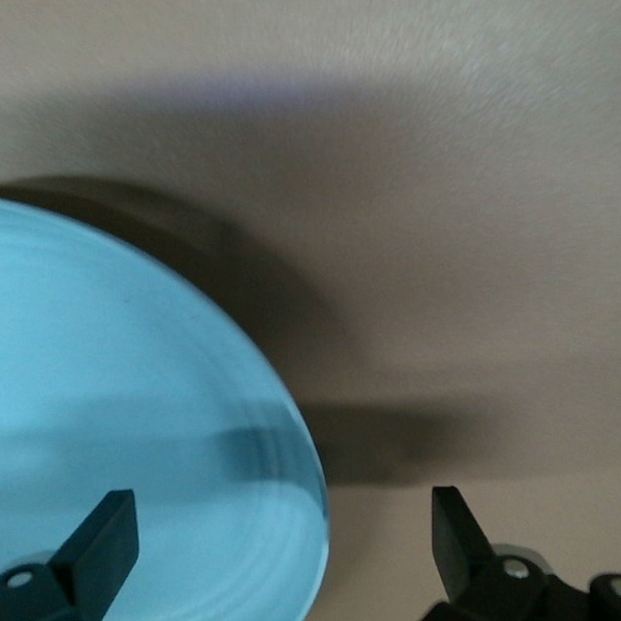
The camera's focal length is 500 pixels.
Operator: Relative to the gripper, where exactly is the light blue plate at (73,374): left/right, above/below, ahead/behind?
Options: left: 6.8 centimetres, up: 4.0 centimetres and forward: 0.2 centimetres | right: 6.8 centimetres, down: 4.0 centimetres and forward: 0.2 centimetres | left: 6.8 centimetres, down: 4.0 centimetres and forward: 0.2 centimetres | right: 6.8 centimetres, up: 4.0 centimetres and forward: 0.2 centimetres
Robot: left: 6.8 centimetres, up: 4.0 centimetres and forward: 0.2 centimetres
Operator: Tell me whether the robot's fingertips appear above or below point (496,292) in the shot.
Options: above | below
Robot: below
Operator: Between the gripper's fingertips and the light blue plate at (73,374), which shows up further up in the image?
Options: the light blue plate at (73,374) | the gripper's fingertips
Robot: the light blue plate at (73,374)
